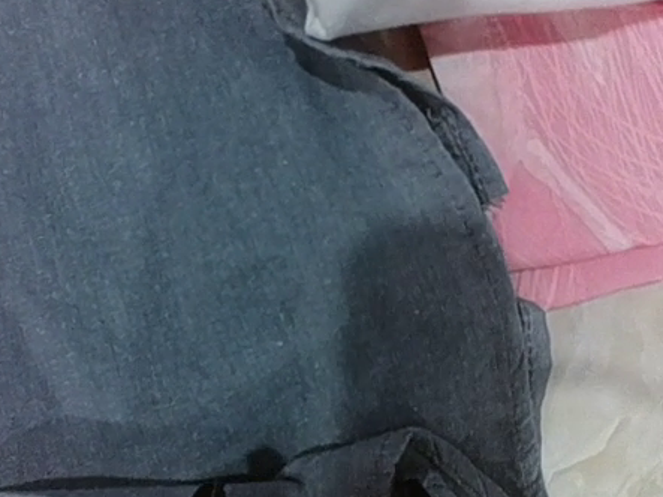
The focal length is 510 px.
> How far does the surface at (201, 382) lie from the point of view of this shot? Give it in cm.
The camera is 11.7 cm from the surface at (201, 382).
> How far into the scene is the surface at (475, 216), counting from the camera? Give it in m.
About 0.112 m from the camera.
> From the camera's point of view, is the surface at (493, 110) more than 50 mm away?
Yes
